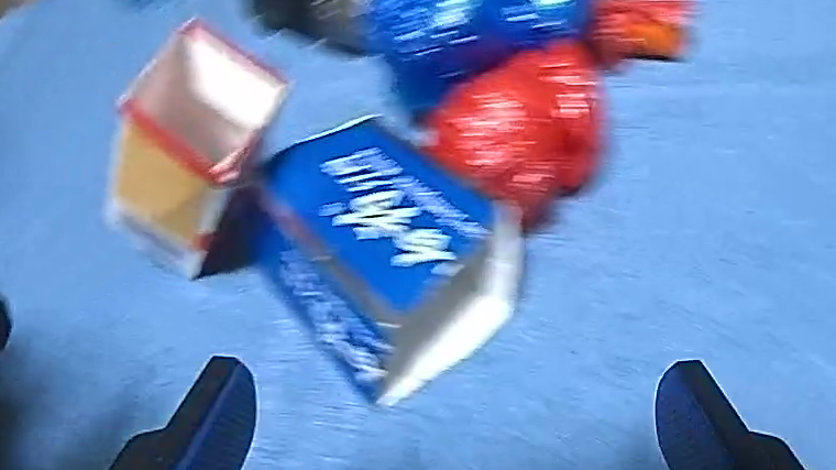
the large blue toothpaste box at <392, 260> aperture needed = 7.0 cm
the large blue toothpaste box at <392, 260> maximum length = 9.8 cm
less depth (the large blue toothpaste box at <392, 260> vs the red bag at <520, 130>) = the large blue toothpaste box
